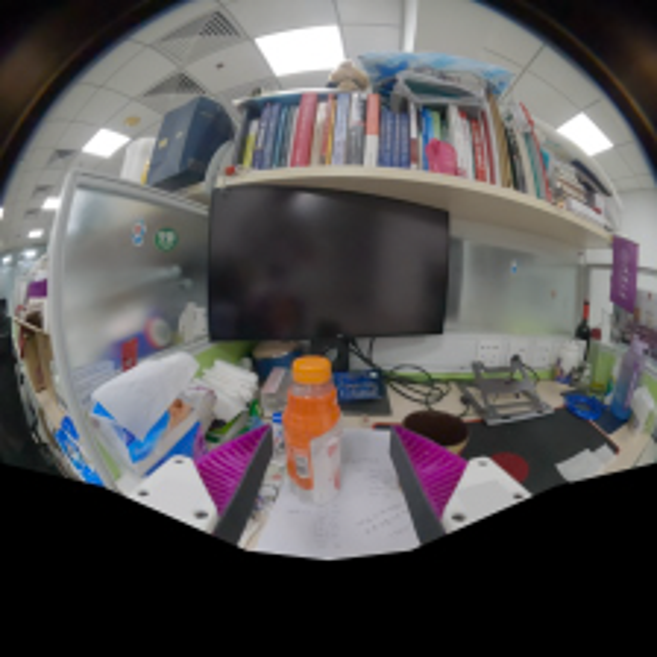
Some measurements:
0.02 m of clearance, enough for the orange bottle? No
